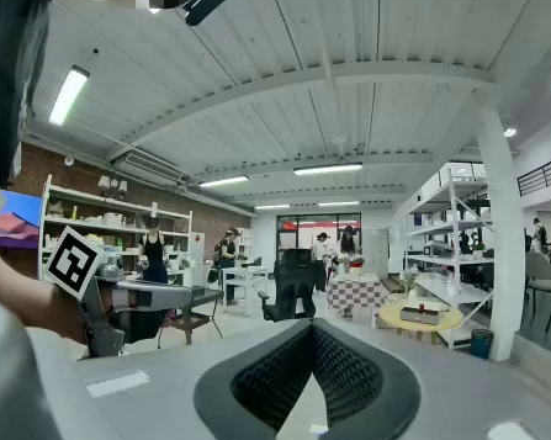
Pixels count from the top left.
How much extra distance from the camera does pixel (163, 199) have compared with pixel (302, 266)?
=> 2.74 m
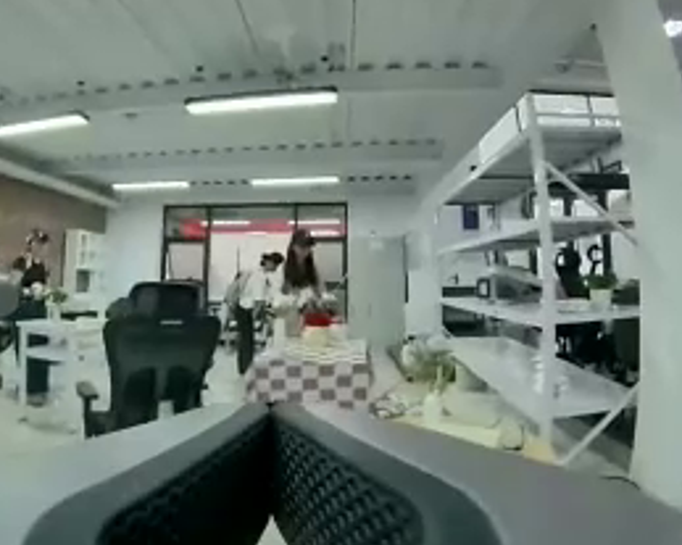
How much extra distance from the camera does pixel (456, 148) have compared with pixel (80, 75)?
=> 1.98 m
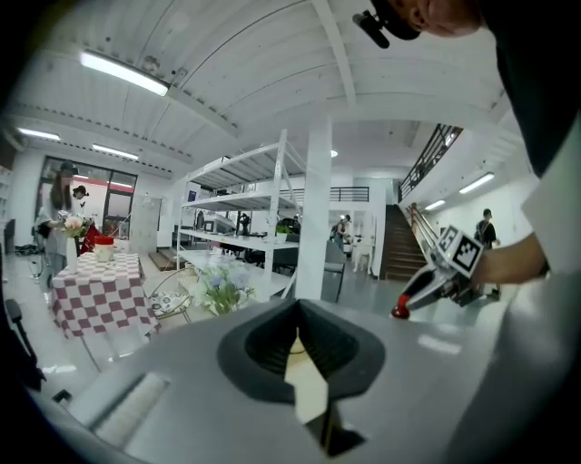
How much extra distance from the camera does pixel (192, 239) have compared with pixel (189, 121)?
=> 3.05 m
